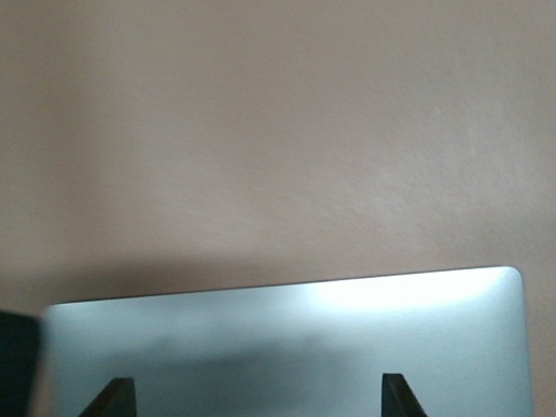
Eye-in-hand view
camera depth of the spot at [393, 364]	26.1 centimetres
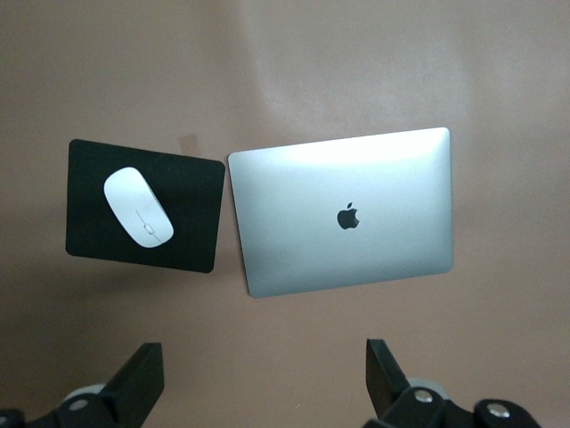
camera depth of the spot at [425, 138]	47.1 centimetres
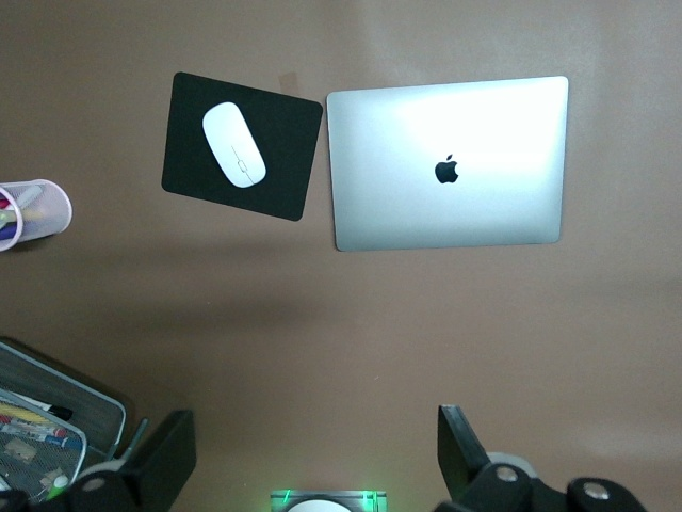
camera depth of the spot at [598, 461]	63.5 centimetres
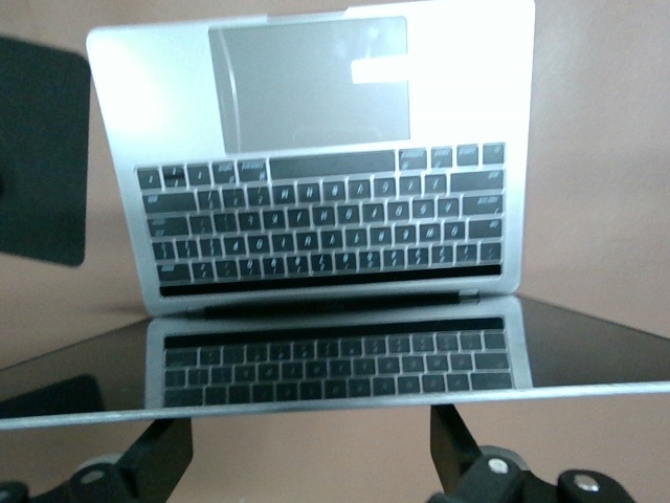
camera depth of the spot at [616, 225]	31.5 centimetres
